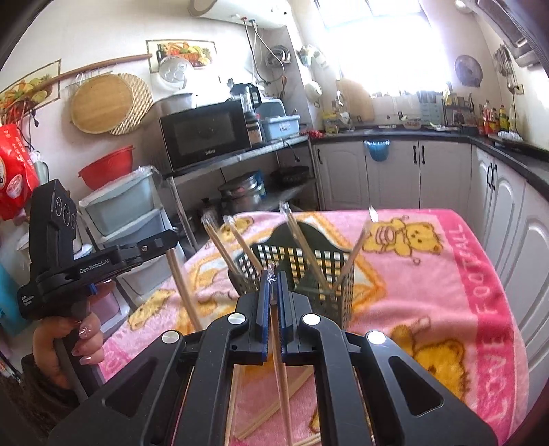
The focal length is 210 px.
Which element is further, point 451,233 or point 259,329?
point 451,233

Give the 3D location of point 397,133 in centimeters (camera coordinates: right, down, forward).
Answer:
(85.1, -63.0, 115.2)

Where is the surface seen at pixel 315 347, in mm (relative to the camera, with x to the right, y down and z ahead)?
(16, 45, 67)

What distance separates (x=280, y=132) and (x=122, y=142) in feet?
3.381

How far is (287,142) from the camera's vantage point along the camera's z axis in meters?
1.325

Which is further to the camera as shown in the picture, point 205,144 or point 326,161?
point 326,161

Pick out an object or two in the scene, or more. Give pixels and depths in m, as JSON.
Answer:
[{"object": "black basket", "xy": [299, 255], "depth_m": 0.318}, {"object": "pink blanket", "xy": [428, 274], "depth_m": 0.319}]

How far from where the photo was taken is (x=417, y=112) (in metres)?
1.316

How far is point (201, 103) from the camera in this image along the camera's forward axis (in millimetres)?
1206

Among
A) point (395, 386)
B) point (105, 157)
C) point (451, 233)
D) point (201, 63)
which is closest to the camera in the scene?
point (395, 386)

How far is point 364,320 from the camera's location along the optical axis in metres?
0.286

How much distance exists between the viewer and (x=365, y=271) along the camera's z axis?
0.385m

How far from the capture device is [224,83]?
131.0 centimetres

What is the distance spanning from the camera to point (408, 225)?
48.3 centimetres

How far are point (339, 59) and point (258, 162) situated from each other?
1.415 m

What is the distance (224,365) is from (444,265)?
0.456 m

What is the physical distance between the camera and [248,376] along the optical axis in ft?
0.808

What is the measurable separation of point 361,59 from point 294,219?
2.155m
